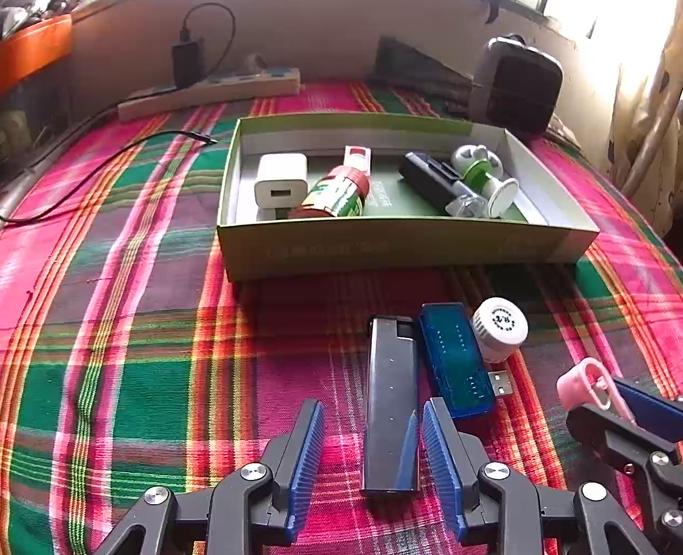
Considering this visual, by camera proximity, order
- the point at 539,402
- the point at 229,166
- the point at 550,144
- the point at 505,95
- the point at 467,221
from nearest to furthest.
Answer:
the point at 539,402
the point at 467,221
the point at 229,166
the point at 505,95
the point at 550,144

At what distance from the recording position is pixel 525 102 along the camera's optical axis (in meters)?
0.33

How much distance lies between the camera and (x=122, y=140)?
30.5 cm

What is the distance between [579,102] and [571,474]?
730 millimetres

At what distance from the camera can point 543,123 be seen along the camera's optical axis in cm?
35.0

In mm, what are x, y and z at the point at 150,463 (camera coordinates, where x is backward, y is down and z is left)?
(-102, 70, 80)

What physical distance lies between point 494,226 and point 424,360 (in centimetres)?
8.3

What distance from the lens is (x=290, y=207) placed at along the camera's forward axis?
20.7cm

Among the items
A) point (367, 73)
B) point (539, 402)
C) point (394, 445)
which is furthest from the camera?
point (367, 73)

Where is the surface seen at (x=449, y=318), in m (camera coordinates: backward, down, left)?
(-0.145, 0.018, -0.049)

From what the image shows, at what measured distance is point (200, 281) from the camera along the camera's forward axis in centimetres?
16.7

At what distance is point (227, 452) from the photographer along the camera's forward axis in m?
0.11

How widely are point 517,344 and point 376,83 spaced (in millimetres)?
487

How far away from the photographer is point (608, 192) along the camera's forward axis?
331 mm

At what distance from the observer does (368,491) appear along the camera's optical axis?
0.320 feet

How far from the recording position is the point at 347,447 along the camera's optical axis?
0.12 metres

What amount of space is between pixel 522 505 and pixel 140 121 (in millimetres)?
498

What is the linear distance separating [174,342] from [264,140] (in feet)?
0.59

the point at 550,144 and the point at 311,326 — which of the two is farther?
the point at 550,144

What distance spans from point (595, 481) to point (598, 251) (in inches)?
7.89

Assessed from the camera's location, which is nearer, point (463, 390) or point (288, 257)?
point (463, 390)

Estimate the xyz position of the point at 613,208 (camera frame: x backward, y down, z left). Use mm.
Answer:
(-297, -97, -321)

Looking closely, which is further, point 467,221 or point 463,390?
point 467,221
